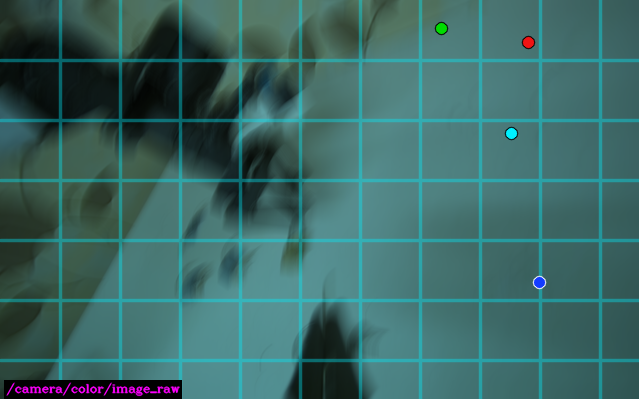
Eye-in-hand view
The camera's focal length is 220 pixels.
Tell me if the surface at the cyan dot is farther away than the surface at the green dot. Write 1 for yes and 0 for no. 0
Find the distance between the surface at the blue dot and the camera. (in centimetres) 18.4
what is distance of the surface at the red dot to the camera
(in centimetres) 29.5
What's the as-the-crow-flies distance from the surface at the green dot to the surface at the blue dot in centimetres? 39.7
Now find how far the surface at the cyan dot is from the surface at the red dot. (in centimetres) 14.5
